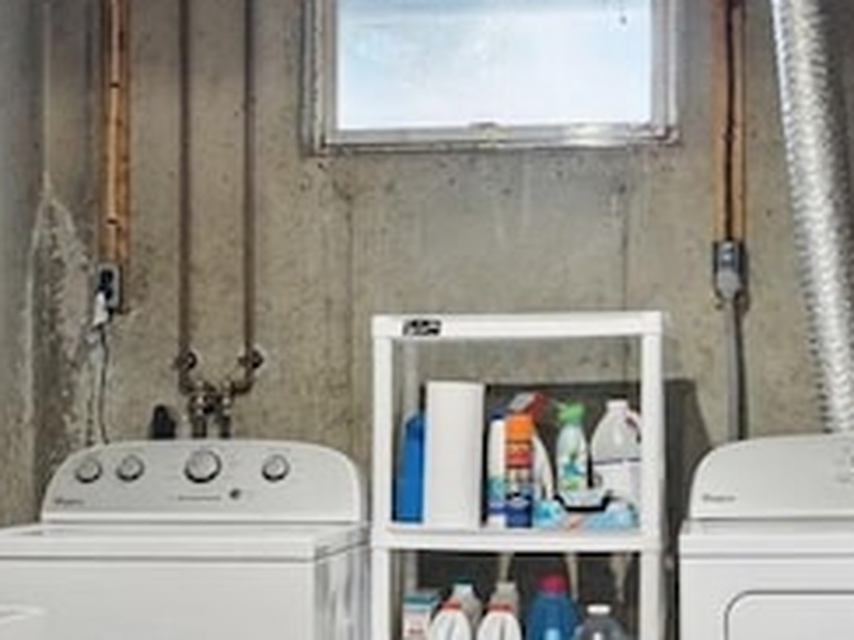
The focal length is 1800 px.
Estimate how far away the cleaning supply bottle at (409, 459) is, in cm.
368.6
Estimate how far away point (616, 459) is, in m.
3.648
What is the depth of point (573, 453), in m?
3.666
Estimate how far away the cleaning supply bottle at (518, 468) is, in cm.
362.1
